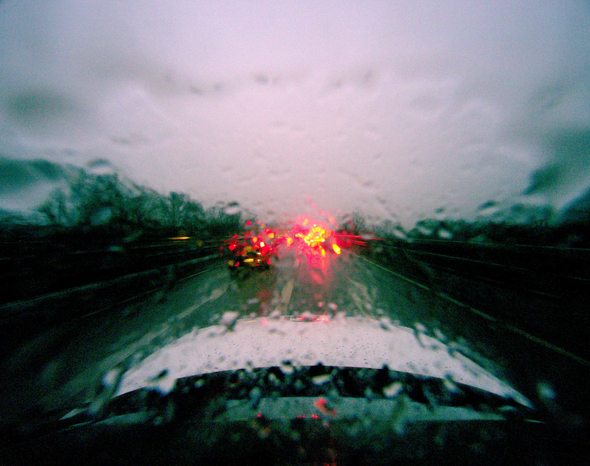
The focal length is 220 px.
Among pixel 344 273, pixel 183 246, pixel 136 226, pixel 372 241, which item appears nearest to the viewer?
pixel 344 273

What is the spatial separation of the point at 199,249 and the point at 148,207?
2411cm

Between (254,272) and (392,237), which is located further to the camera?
(392,237)

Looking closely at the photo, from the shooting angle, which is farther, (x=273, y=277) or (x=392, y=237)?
(x=392, y=237)

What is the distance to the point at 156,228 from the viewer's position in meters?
32.5

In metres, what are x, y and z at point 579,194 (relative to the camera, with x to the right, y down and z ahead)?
(14.19, -1.87, 11.16)

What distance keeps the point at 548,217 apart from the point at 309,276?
1320 centimetres

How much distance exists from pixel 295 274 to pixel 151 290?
442cm

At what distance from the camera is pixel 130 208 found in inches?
1154

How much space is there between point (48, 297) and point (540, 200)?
66.1ft

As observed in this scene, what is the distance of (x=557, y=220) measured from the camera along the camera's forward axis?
11.2m

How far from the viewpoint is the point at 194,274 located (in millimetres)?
8427

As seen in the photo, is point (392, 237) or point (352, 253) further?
point (352, 253)

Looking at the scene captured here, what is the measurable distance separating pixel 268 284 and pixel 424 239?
573cm

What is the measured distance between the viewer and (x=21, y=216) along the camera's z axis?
3231 cm

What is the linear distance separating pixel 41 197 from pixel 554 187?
57656mm

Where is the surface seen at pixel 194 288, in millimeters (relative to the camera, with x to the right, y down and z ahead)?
(-2891, 1555, 6090)

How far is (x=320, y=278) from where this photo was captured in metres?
7.28

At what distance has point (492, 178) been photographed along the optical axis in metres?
4.74

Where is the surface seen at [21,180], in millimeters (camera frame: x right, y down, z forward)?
(-41090, -7534, 32712)

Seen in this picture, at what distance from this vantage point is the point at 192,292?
19.2ft

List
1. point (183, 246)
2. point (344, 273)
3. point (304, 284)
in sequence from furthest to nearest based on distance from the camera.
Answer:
point (183, 246) → point (344, 273) → point (304, 284)

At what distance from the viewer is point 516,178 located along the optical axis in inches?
177
